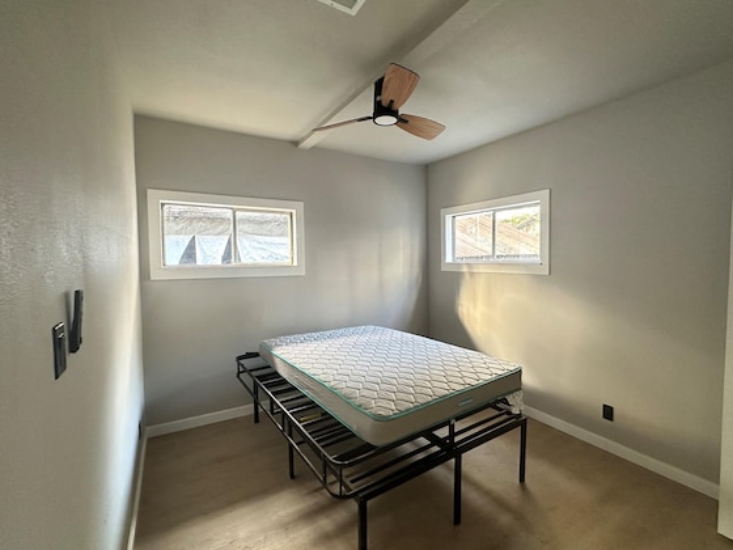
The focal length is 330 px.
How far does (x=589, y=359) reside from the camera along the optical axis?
8.48 ft

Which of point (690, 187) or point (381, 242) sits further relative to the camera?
point (381, 242)

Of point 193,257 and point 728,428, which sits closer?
point 728,428

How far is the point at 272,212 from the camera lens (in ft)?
10.6

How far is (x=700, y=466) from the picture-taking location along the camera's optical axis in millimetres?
2065

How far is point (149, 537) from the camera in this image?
5.76ft

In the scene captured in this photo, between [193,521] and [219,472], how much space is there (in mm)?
435

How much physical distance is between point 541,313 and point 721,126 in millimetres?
1642

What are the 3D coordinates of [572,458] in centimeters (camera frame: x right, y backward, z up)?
(148, -239, -132)

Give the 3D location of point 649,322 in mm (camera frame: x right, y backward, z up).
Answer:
(1929, -2255, -324)

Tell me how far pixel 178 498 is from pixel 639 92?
13.0 ft

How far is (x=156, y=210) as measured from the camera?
269 cm

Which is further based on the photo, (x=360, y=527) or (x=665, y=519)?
(x=665, y=519)

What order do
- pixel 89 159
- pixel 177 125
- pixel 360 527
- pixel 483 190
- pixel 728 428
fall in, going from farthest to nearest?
pixel 483 190
pixel 177 125
pixel 728 428
pixel 360 527
pixel 89 159

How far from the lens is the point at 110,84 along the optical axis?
1.49m

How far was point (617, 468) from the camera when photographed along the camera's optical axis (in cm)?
229

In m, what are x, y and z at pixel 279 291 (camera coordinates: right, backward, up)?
(-0.84, -3.23, -0.16)

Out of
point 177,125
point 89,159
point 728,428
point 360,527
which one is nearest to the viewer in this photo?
point 89,159

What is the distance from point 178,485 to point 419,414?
5.52 feet

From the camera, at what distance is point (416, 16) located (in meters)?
1.55

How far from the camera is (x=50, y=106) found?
684 mm

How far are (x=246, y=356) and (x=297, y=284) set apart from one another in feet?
2.67

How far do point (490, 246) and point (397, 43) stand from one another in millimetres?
2250
